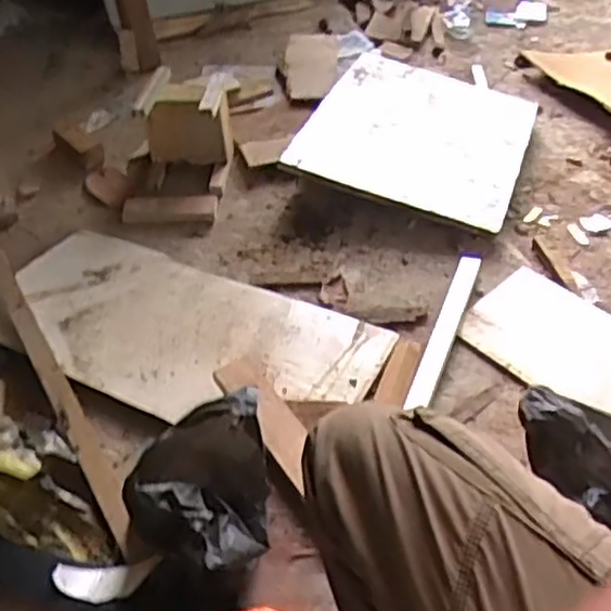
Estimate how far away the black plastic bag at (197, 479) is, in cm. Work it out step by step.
Edges: (221, 396), (220, 570)
Actual size: about 17.5 cm
Size in the image = sqrt((221 - 220)^2 + (570 - 396)^2) = 174 px
Focal length: about 740 px
Distance from the camera = focal length * actual size / size in the image = 740 * 17.5 / 174 = 74.4 cm
